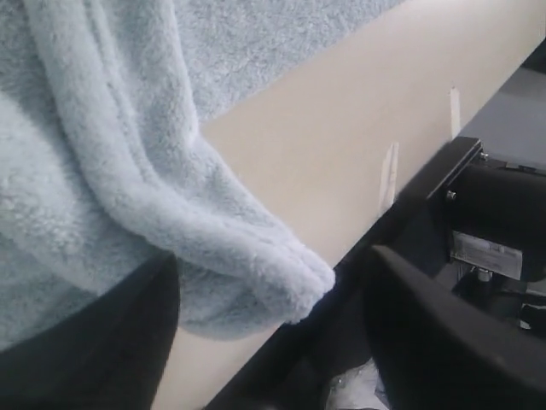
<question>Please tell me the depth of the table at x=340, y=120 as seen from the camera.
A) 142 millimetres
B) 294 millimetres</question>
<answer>B) 294 millimetres</answer>
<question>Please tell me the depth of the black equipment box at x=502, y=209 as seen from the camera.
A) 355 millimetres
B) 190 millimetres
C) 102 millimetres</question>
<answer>A) 355 millimetres</answer>
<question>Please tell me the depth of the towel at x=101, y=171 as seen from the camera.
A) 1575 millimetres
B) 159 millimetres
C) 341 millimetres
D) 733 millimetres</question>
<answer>B) 159 millimetres</answer>
